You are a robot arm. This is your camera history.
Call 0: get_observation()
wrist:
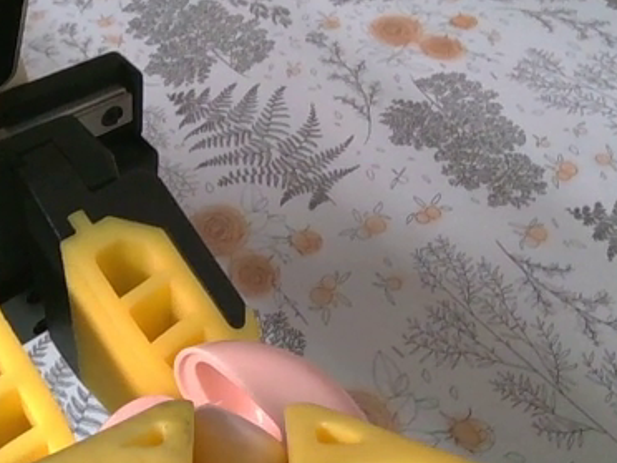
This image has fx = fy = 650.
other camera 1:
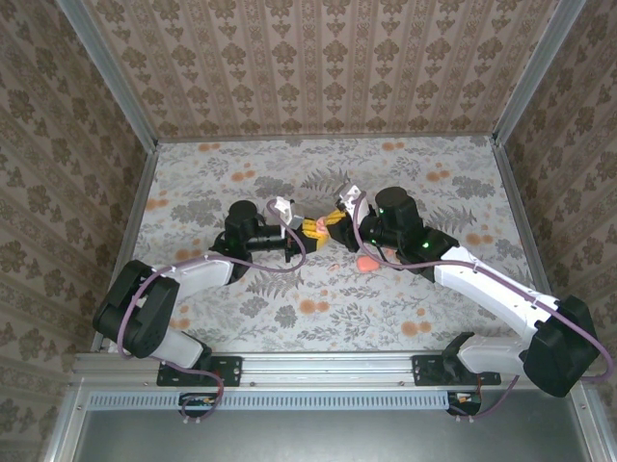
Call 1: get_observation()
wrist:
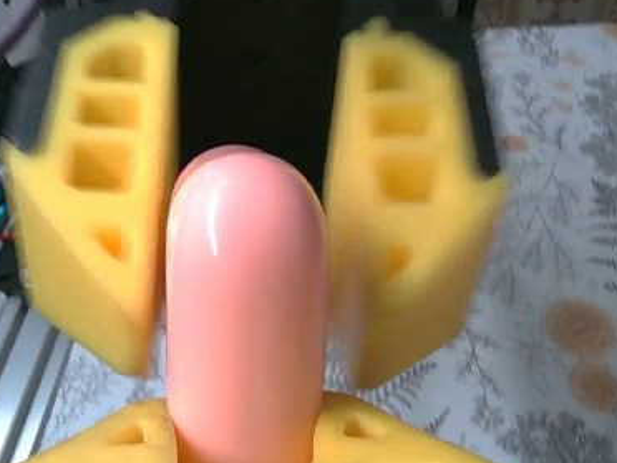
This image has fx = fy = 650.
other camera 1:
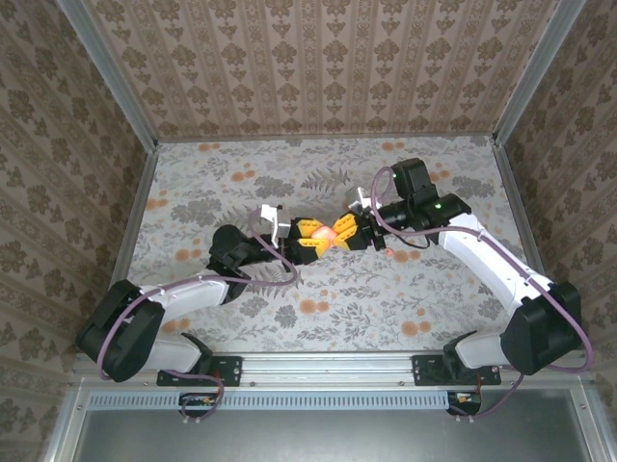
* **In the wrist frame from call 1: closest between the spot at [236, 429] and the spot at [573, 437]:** The spot at [236, 429].
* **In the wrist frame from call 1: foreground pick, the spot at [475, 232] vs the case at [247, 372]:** The case at [247, 372].
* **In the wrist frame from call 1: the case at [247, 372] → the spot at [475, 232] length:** 43 millimeters.
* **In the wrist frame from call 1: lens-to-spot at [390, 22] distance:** 126 millimeters.
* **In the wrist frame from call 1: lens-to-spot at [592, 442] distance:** 371 millimeters.
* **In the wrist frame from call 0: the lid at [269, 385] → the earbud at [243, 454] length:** 19 millimeters.
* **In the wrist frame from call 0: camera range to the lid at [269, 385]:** 105 millimeters.
